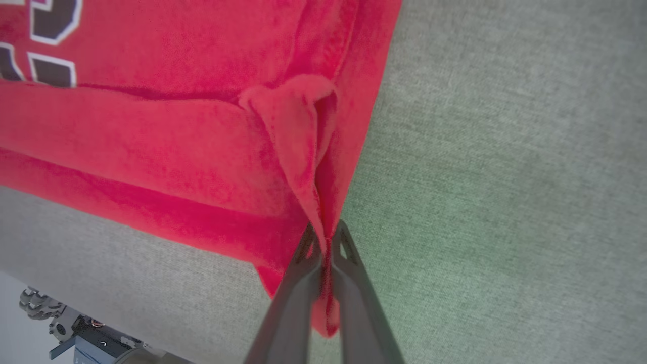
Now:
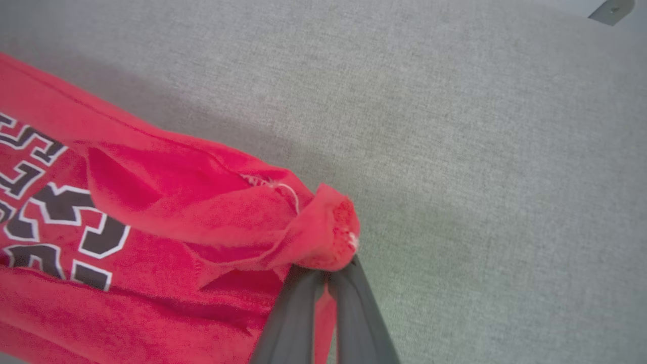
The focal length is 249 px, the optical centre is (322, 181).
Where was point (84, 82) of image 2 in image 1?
out of view
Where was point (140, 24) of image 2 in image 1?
out of view
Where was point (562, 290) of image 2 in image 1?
out of view
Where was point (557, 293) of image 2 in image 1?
out of view
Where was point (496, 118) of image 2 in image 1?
out of view
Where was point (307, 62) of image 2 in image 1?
out of view
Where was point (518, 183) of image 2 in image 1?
out of view
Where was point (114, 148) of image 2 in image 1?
out of view
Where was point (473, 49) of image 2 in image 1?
out of view
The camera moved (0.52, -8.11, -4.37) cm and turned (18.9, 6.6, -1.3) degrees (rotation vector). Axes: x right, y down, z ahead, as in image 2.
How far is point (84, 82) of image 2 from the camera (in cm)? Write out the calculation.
Same point in image 1: out of view, so can't triangulate
Depth ≈ 17.5 cm
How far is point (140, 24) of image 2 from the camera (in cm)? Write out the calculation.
Same point in image 1: out of view, so can't triangulate
Depth ≈ 18.6 cm
